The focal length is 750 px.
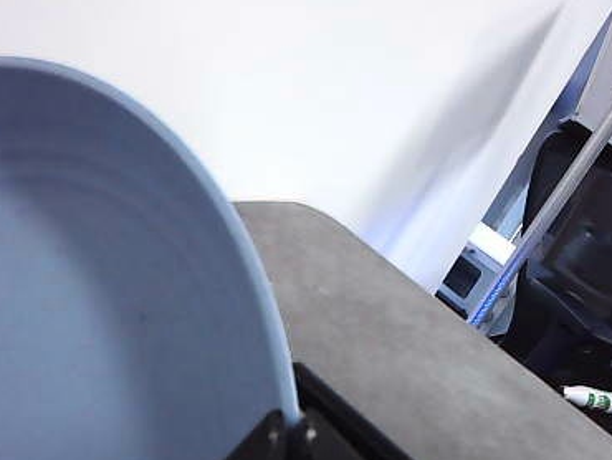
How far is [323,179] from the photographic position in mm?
1020

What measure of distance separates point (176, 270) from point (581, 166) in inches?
43.06

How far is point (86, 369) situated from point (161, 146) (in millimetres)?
56

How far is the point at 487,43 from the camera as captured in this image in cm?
113.7

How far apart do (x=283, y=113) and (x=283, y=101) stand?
0.054ft

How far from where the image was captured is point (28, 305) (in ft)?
0.587

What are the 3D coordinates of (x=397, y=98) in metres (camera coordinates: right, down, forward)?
(0.124, -0.178, 1.039)

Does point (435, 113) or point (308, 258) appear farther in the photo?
point (435, 113)

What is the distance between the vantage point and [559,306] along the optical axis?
4.390 ft

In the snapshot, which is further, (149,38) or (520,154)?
(520,154)

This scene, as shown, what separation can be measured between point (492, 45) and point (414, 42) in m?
0.221

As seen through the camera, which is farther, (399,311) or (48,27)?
(399,311)

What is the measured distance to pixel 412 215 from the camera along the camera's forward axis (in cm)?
131.8

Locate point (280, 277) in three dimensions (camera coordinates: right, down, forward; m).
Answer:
(-0.026, 0.048, 0.760)

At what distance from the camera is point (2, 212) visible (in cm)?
18.3

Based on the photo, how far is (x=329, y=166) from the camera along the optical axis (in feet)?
3.316

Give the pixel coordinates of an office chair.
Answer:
[602,277]

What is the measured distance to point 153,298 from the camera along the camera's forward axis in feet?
0.550
